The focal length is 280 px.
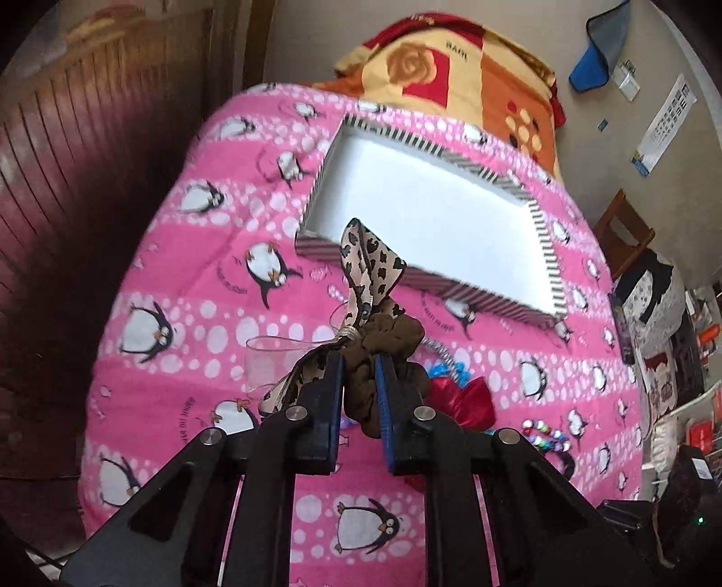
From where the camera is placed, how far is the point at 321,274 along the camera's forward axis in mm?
247

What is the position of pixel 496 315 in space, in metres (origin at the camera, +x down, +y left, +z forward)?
(0.022, -0.157, 0.287)

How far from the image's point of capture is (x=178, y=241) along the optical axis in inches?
8.36

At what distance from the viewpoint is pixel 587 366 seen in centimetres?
30.5

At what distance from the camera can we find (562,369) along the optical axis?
0.934ft

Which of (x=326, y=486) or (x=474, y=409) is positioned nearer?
(x=326, y=486)

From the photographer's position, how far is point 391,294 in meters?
0.258

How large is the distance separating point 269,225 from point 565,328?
1.342 ft

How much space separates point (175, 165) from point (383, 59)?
1.541 ft

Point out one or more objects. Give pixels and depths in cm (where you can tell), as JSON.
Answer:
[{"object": "striped box", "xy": [548, 252], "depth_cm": 33.5}, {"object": "wooden chair", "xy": [624, 230]}, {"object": "leopard-print bow", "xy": [370, 267], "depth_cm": 15.6}, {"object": "dark wooden wall", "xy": [67, 203]}]

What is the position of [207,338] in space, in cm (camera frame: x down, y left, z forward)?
(3.2, 11.5, 19.1)

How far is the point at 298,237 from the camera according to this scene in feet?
0.745

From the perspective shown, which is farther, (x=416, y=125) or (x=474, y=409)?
(x=416, y=125)

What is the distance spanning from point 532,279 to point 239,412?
15.26 inches

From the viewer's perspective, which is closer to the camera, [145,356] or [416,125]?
[145,356]

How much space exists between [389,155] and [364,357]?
1.089 feet

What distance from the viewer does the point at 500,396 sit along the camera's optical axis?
241mm

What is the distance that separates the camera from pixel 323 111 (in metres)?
0.362
